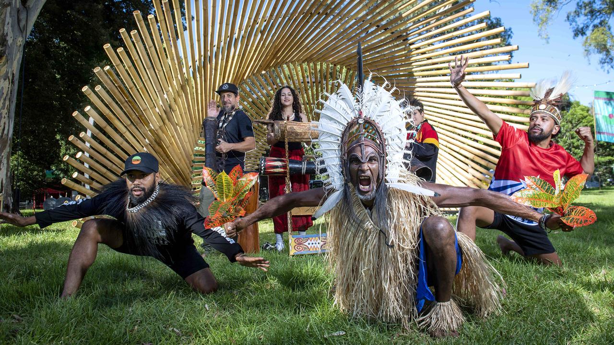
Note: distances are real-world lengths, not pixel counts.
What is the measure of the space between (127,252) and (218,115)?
191 cm

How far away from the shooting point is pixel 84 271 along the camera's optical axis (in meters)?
2.82

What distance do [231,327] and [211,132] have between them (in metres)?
1.85

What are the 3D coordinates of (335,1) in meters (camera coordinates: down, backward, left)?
(-1.82, -4.27, -0.30)

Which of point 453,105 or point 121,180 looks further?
point 453,105

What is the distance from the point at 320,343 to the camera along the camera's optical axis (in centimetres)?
221

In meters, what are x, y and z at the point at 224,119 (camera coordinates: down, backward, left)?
(-0.58, -4.43, 0.91)

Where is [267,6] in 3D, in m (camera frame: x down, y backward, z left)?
(-1.71, -4.14, 0.40)

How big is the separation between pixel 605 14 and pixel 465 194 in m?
11.6

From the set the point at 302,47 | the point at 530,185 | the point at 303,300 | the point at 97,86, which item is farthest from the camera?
the point at 302,47

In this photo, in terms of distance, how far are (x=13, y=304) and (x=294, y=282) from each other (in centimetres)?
192

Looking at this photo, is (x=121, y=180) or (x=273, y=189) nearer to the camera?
(x=121, y=180)

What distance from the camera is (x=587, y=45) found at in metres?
10.9

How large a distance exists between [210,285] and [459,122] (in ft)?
11.2

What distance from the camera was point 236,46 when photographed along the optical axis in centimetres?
429

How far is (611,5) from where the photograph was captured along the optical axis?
10.2 meters

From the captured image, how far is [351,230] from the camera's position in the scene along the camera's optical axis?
2545 millimetres

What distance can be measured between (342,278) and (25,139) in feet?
41.1

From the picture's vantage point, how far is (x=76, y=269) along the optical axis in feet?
9.17

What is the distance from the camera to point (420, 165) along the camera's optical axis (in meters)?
2.92

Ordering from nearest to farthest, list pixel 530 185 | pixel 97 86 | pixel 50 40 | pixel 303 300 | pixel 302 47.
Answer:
pixel 530 185 → pixel 303 300 → pixel 97 86 → pixel 302 47 → pixel 50 40

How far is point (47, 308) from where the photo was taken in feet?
8.13

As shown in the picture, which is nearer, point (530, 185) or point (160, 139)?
point (530, 185)
